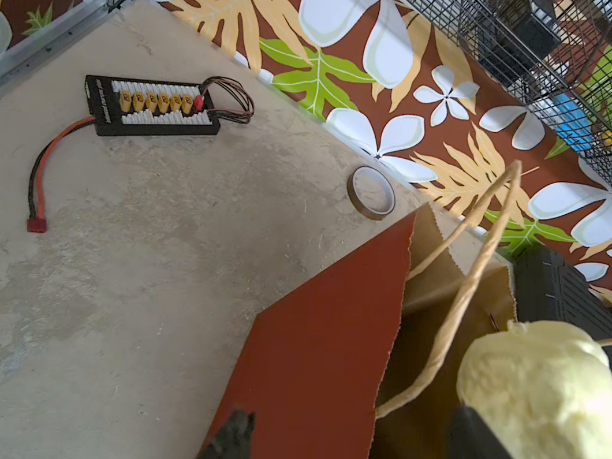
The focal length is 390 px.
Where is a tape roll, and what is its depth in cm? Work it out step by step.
Location: (371, 194)
Edge pixels: (355, 169), (386, 216)
Apparent size = √((386 - 355)² + (216 - 169)²) = 56 px
Physical size ≈ 8.7 cm
Distance from the camera = focal length × physical size / apparent size = 390 × 8.7 / 56 = 60.6 cm
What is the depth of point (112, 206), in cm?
40.7
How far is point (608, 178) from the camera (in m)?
0.482
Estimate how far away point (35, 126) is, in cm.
39.9
